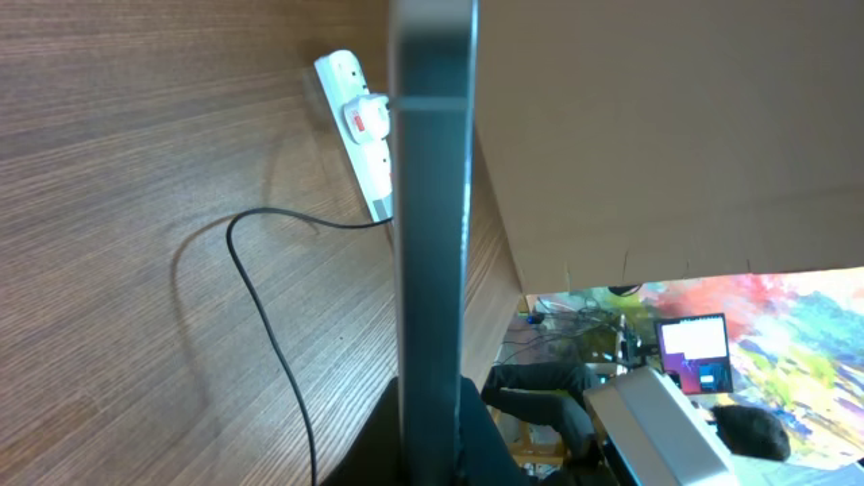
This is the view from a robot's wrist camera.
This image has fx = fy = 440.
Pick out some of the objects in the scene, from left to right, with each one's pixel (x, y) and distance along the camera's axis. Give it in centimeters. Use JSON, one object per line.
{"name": "white power strip", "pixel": [340, 73], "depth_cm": 49.0}
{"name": "white power plug", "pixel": [366, 116], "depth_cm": 47.8}
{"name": "black cable", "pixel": [597, 315], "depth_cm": 246.2}

